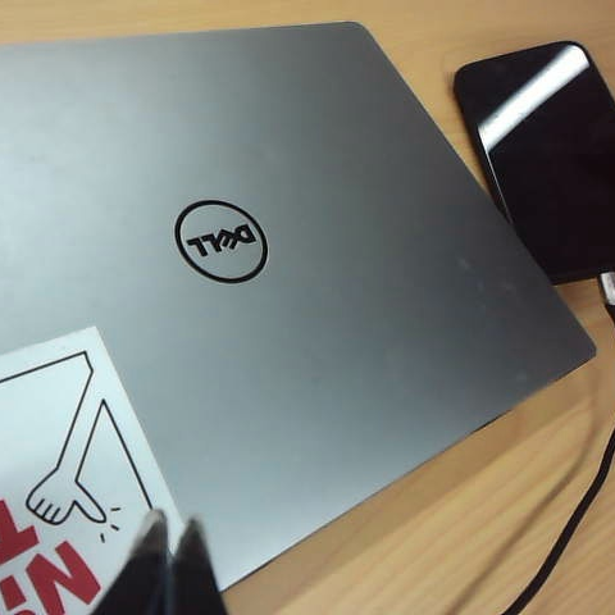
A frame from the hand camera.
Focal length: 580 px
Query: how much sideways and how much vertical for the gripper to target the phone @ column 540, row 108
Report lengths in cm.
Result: Right by 19.6 centimeters and up by 1.3 centimeters.
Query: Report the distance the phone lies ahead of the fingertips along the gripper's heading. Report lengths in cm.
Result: 31.1 centimeters.
